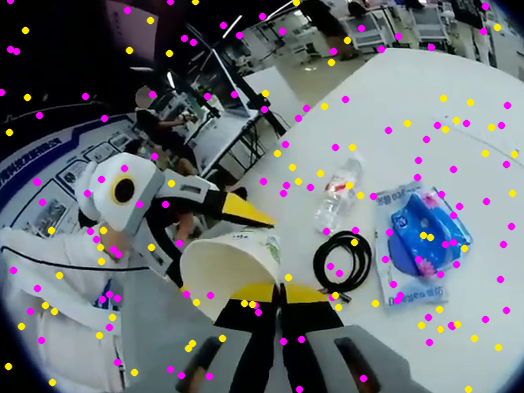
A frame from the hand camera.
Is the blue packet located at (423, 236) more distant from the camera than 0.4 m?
no
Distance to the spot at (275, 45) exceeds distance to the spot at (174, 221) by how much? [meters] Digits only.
3.99
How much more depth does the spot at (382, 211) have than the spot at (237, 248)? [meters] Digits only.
0.18
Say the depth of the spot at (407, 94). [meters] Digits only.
0.39
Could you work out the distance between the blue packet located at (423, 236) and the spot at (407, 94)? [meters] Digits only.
0.48
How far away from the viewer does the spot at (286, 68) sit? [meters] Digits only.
4.19
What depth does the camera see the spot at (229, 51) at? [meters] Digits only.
4.24
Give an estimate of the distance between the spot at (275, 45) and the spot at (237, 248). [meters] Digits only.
6.10
